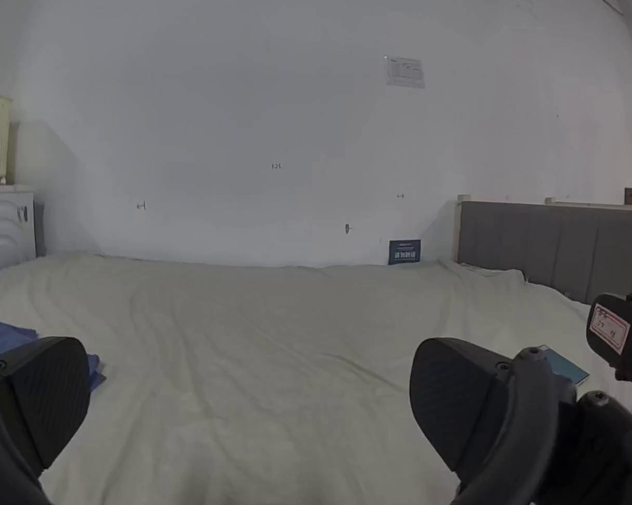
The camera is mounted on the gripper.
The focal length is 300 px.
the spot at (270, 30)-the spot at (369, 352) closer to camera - the spot at (369, 352)
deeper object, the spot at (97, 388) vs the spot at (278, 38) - the spot at (278, 38)
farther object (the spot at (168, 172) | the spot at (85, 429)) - the spot at (168, 172)
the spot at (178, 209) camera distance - 124 centimetres
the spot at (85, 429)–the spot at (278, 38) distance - 157 centimetres
